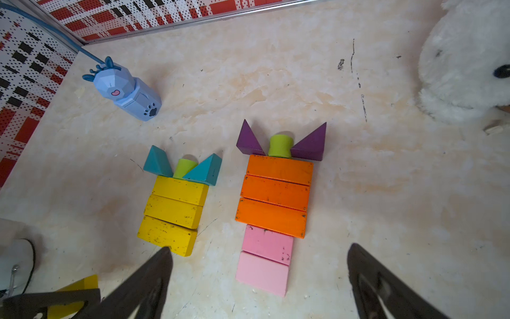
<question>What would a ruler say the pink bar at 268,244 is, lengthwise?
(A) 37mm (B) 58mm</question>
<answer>B</answer>
